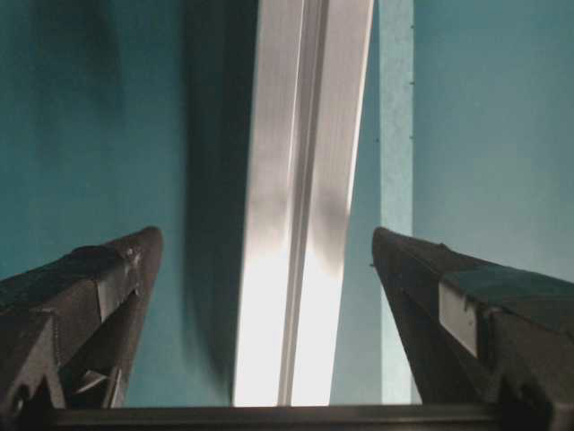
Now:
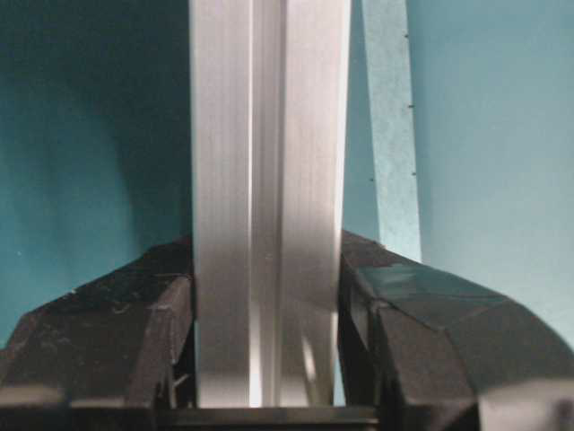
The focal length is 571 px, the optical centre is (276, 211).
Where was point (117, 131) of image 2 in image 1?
[175, 89]
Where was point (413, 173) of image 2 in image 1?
[411, 137]
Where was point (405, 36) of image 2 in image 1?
[411, 27]
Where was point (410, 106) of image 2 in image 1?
[411, 83]
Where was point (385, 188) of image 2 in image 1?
[387, 147]
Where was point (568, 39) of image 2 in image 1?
[538, 38]
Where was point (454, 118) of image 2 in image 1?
[445, 94]
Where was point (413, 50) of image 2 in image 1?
[417, 38]
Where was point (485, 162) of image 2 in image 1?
[467, 131]
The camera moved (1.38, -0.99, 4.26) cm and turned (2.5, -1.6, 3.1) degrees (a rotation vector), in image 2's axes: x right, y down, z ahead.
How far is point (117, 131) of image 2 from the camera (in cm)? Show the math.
Same point in image 1: (175, 89)
Lens distortion: small
Corrected for the turn = (175, 89) rotated by (-2.5, 1.6, -3.1) degrees = (186, 120)
Disparity in x = 186 - 117 = 69 px
Pixels from centre = 186 - 276 = -90 px
Depth = (focal length * move right - pixels from centre * move ahead) / disparity = (571 * 1.38 - (-90) * 4.26) / 69 = (787.98 - (-383.4)) / 69 = 1171.38 / 69 = 17.0 cm
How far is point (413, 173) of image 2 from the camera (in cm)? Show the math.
Same point in image 1: (411, 137)
Lens distortion: small
Corrected for the turn = (411, 137) rotated by (-2.5, 1.6, -3.1) degrees = (424, 154)
Disparity in y = 154 - 173 = -19 px
Pixels from centre = 154 - 211 = -57 px
Depth = (focal length * move down - pixels from centre * move ahead) / disparity = (571 * (-0.99) - (-57) * 4.26) / (-19) = (-565.29 - (-242.82)) / (-19) = -322.47 / (-19) = 17.0 cm
